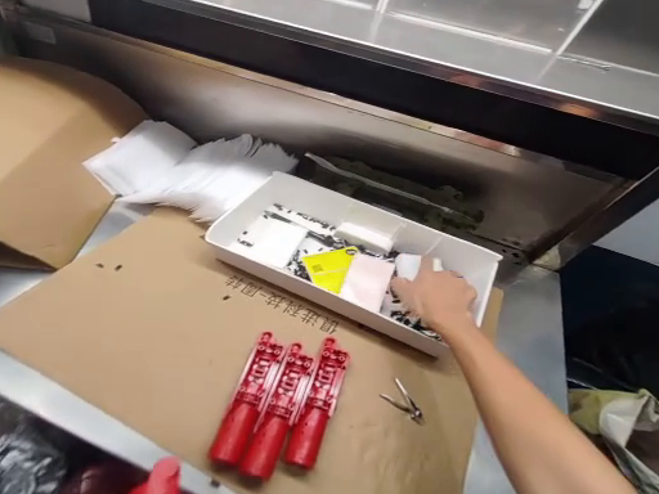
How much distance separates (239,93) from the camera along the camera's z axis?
674 mm

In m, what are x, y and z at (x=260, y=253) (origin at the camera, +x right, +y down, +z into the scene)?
(-0.103, 0.008, 0.636)

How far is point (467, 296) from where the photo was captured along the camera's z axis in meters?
0.53

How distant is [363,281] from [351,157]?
28.6 centimetres

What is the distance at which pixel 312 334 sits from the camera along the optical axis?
23.06 inches

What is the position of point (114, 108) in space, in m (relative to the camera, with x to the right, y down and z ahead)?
(-0.392, -0.330, 0.691)

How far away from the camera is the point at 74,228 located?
0.59 meters

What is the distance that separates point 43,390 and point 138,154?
0.46m

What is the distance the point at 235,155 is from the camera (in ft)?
2.33

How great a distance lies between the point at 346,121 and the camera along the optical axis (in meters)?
0.66

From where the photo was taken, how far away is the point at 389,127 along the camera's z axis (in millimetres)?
655

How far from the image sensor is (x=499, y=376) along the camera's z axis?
1.305ft

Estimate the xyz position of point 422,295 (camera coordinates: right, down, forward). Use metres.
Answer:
(0.107, 0.067, 0.522)

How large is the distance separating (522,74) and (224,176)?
457 mm

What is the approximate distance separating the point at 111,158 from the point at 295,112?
12.94 inches

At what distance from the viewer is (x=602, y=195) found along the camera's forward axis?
0.63 m
